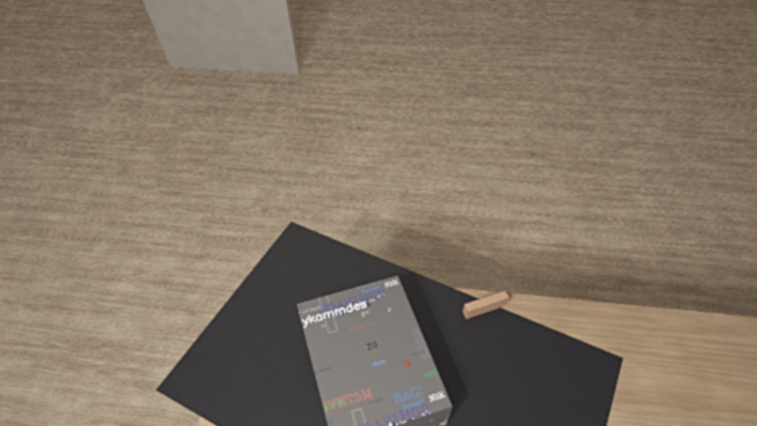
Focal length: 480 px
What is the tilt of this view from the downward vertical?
41°
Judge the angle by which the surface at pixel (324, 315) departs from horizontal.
0°
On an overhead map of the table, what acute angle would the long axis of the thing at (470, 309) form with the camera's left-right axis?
20°
